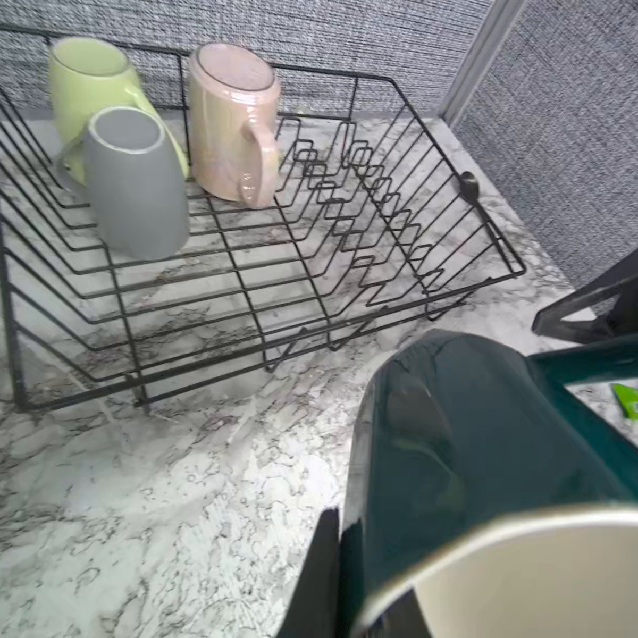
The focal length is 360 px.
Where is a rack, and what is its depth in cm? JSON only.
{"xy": [377, 242], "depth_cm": 49.7}
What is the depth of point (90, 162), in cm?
27.1
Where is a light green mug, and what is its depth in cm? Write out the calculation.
Pixel: (93, 76)
Edges: (54, 120), (139, 78)
Size in pixels = √((139 - 54)² + (120 - 78)²) = 95 px
Physical size ≈ 8.0 cm
Distance = focal length × physical size / size in pixels = 360 × 8.0 / 95 = 30.3 cm
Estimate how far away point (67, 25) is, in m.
0.391
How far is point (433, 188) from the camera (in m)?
0.611
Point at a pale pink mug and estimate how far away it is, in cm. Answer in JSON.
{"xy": [235, 85], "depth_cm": 32.4}
